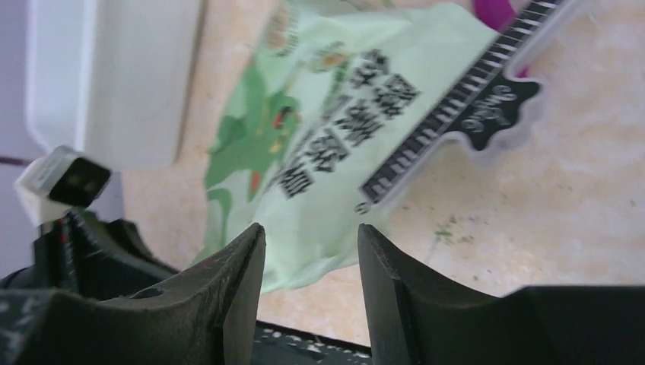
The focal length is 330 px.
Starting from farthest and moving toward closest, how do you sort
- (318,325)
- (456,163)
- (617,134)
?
1. (318,325)
2. (456,163)
3. (617,134)

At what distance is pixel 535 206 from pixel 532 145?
0.043 m

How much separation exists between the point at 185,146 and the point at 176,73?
0.373 feet

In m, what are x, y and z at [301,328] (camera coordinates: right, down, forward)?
(-0.024, 0.166, 0.379)

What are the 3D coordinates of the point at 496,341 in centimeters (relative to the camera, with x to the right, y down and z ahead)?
(2.4, 2.1, 4.4)

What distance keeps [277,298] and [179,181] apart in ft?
0.886

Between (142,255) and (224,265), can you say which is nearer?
(224,265)

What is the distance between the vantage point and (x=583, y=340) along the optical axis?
3.1cm

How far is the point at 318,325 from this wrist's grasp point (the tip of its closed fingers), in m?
0.252

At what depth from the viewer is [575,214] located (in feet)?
0.705

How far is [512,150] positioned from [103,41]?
0.443 m

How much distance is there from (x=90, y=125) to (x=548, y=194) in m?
0.486

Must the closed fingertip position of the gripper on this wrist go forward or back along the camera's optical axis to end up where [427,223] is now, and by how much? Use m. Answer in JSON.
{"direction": "forward", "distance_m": 0.130}

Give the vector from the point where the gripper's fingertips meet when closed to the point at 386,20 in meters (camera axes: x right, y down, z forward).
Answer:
(0.050, -0.140, 0.088)

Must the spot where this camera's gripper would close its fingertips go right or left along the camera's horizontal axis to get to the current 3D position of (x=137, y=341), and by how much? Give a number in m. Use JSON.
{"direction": "left", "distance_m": 0.024}

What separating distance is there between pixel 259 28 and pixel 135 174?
429 millimetres

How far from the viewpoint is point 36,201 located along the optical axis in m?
0.242

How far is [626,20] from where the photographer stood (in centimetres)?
19.6

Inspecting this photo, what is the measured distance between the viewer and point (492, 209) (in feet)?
0.809

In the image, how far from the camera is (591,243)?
210 mm

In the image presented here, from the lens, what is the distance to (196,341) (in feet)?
0.214

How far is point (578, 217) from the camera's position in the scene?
0.214 m

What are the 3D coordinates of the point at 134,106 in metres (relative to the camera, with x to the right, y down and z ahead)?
(-0.255, -0.105, 0.441)

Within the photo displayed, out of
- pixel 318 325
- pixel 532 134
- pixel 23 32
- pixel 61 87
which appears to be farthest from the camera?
pixel 23 32

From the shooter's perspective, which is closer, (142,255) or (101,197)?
(142,255)

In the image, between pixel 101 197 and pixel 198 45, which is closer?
pixel 198 45

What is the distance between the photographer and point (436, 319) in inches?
2.25
